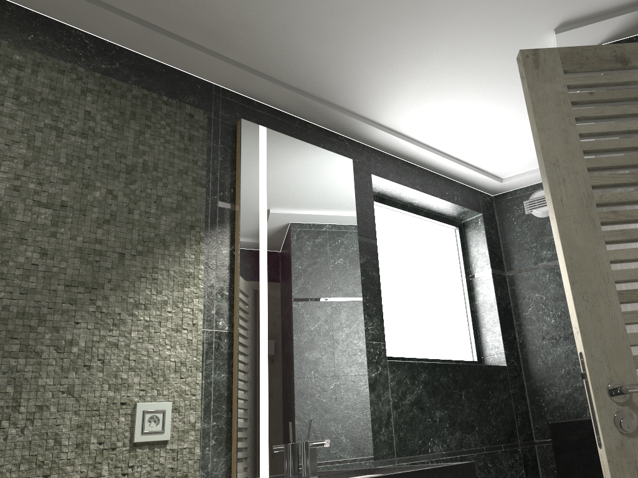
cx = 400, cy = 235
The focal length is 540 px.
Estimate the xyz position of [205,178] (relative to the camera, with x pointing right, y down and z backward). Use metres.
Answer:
(-0.84, -0.24, -2.36)

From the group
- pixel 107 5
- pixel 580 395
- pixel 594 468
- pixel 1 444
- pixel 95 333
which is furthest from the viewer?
pixel 580 395

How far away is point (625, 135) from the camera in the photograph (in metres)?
1.89

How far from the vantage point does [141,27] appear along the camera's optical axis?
2194 mm

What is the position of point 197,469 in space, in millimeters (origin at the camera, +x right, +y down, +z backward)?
(-728, 842, -1951)

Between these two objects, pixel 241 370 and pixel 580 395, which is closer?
pixel 241 370

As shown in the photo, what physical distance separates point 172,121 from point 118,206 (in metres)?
0.48

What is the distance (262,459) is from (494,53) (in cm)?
205

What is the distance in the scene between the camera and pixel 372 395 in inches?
104

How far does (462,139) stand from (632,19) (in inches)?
46.1

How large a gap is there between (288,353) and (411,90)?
1.45m

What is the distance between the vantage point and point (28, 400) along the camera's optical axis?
5.47 feet

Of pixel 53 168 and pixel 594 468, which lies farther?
pixel 594 468

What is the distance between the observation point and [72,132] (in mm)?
2020

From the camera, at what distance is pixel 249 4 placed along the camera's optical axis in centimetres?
218

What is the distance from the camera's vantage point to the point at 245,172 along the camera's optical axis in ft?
8.09

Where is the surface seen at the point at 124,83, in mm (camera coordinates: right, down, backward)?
(-1132, -623, -2231)

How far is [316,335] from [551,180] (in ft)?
4.16

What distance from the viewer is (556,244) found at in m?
1.76

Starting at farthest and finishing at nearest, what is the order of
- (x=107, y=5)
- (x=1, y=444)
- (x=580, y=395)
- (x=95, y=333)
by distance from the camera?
1. (x=580, y=395)
2. (x=107, y=5)
3. (x=95, y=333)
4. (x=1, y=444)

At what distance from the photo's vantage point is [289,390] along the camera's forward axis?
7.44 feet

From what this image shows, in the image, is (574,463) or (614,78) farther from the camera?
(574,463)

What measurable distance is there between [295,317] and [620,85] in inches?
63.6
